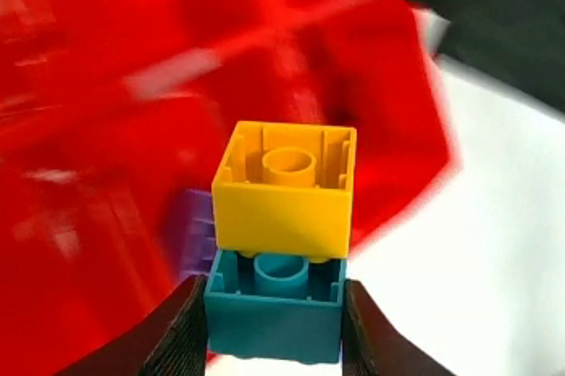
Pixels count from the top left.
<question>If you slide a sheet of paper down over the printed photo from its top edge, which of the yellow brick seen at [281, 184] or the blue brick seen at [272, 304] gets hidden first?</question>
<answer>The yellow brick.</answer>
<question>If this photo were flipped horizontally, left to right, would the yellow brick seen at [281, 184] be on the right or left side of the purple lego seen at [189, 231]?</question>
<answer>Left.</answer>
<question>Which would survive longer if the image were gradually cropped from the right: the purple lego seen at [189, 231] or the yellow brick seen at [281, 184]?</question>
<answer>The purple lego.</answer>
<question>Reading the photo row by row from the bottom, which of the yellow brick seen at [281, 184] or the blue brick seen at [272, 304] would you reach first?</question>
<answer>The blue brick.</answer>
